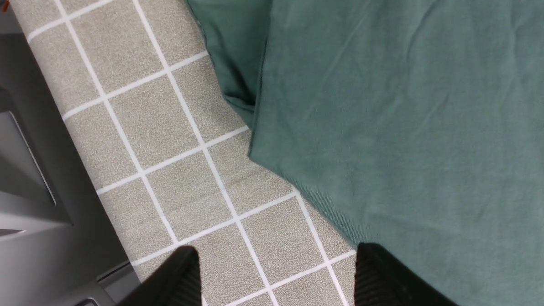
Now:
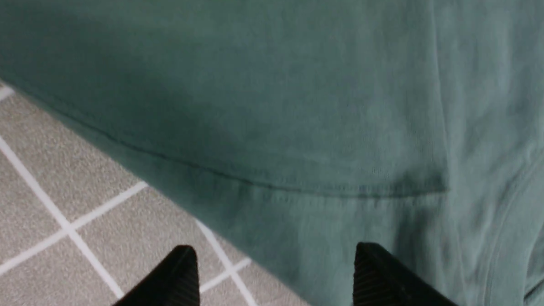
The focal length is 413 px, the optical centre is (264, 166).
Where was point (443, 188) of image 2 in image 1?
out of view
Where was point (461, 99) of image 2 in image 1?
out of view
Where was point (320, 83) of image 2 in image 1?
[514, 264]
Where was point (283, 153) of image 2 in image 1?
[486, 303]
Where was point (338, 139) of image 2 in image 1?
[522, 298]
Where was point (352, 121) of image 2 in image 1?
[532, 288]
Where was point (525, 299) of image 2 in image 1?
out of view
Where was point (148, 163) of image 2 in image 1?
hidden
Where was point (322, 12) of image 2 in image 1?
[520, 224]
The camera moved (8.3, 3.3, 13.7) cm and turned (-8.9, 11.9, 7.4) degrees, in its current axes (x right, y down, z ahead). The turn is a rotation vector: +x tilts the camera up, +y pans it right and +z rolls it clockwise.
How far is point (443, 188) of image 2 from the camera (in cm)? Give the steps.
Same point in image 1: out of view, so can't triangulate
Depth ≈ 18.9 cm
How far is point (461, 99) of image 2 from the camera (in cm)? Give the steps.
Same point in image 1: out of view, so can't triangulate
Depth ≈ 18.0 cm
